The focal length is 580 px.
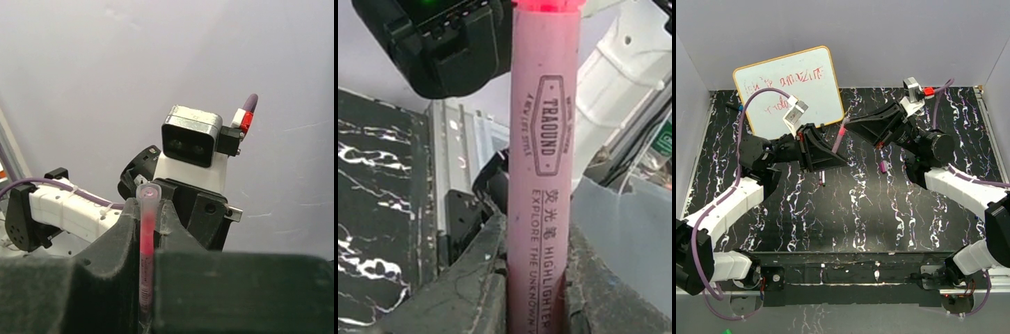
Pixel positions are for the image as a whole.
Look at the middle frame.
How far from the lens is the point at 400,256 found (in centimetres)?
59.4

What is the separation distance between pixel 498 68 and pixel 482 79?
1.3 cm

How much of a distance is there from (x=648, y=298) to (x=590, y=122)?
35.8 cm

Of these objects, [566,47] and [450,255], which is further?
[450,255]

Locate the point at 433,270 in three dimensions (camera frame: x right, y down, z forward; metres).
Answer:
(-0.072, 0.106, 0.604)

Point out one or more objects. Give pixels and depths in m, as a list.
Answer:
- dusky pink pen [539, 217]: 0.101 m

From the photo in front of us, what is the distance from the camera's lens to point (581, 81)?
0.492m

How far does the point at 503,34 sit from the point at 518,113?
0.205 m

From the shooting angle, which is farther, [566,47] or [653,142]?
[653,142]

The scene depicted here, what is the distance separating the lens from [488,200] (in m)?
0.570

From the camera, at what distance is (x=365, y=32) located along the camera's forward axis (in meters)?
0.743

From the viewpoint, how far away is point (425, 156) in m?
0.734

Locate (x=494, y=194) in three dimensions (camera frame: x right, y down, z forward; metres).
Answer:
(-0.009, 0.026, 0.554)

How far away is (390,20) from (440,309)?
21.3cm

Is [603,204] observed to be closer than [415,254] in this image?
No

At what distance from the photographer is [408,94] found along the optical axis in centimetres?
80.9

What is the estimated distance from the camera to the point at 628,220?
2.864ft

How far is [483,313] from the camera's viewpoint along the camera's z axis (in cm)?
8.5
